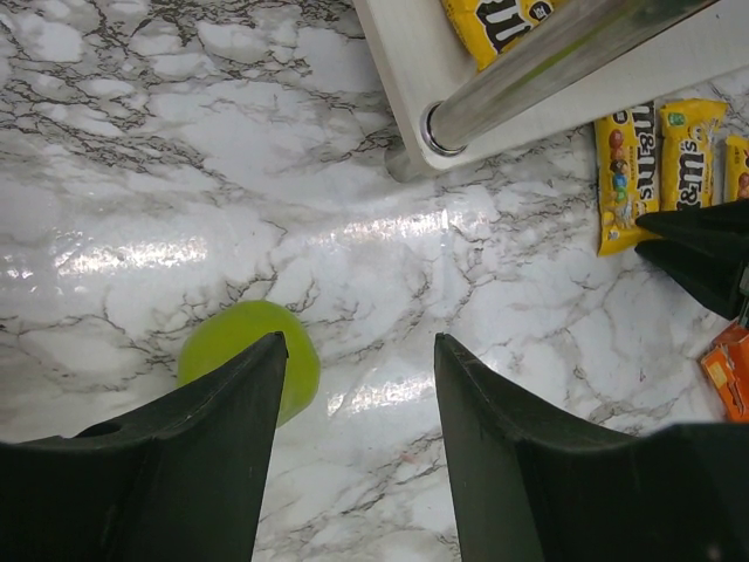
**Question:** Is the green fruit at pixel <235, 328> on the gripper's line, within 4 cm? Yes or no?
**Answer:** no

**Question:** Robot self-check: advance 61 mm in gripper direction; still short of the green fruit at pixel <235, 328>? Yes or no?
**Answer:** no

